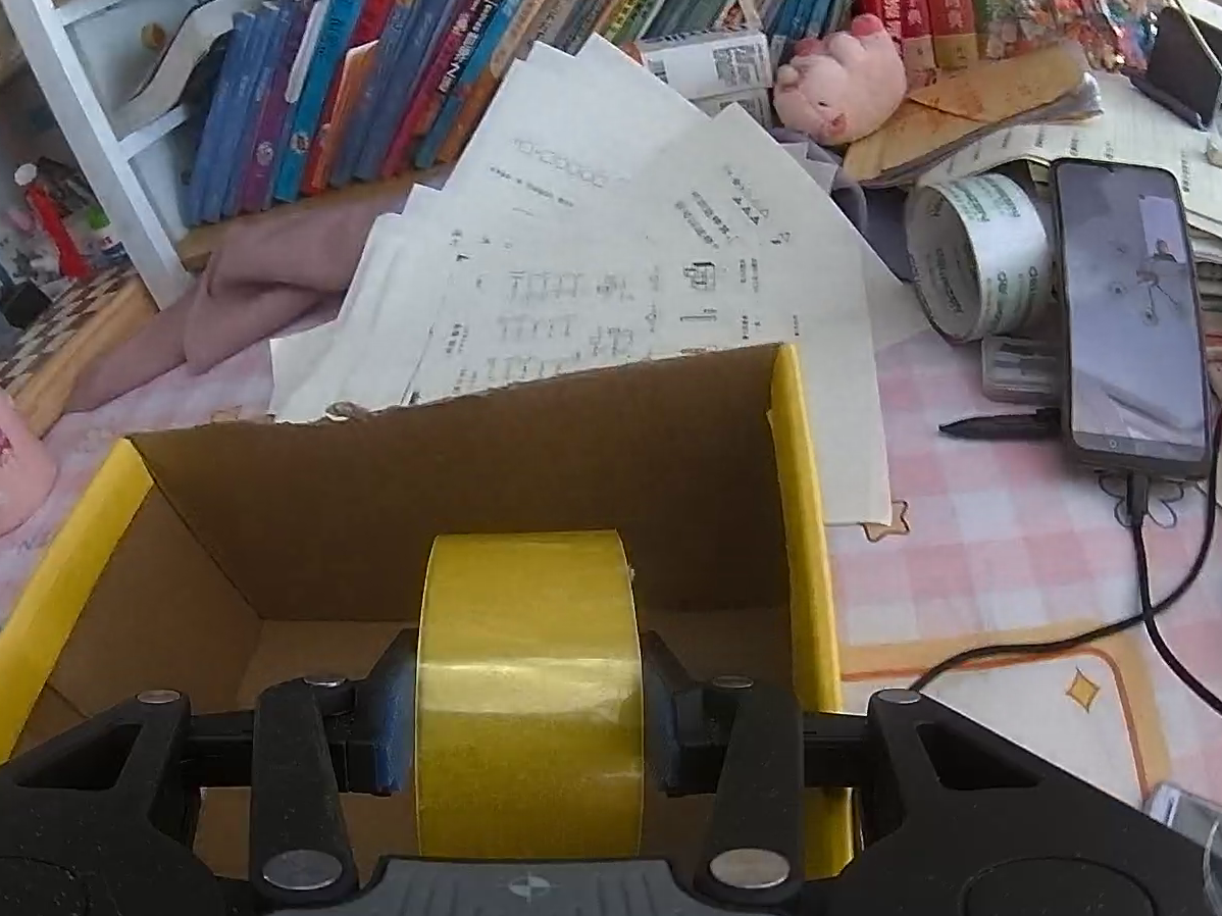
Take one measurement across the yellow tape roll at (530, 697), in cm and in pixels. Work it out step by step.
True span ~ 3.5 cm
Opposite edges: (415, 695), (642, 695)
Span in the image = 642 - 415 = 227 px
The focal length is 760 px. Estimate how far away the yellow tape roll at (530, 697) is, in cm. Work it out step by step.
Distance = focal length * true span / span in the image = 760 * 3.5 / 227 = 11.7 cm
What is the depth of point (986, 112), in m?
0.357
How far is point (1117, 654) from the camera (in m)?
0.208
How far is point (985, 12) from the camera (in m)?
0.452
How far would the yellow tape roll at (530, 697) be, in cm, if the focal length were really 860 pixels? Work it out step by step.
Distance = focal length * true span / span in the image = 860 * 3.5 / 227 = 13.3 cm
